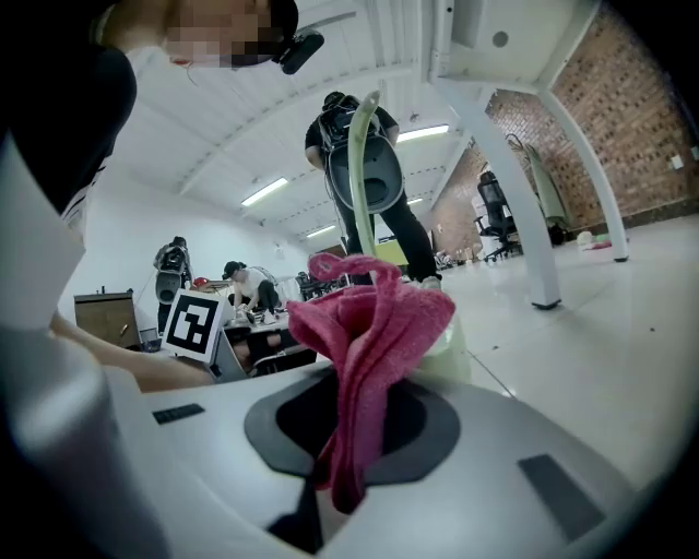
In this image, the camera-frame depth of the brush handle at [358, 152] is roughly 18cm.
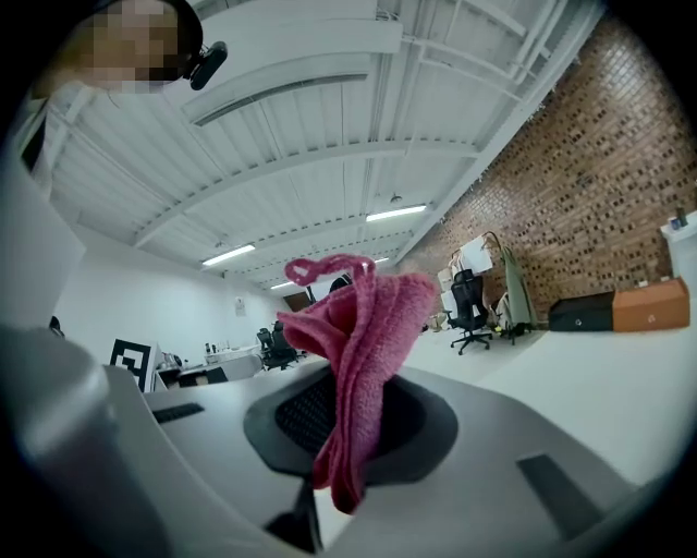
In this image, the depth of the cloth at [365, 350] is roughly 8cm.
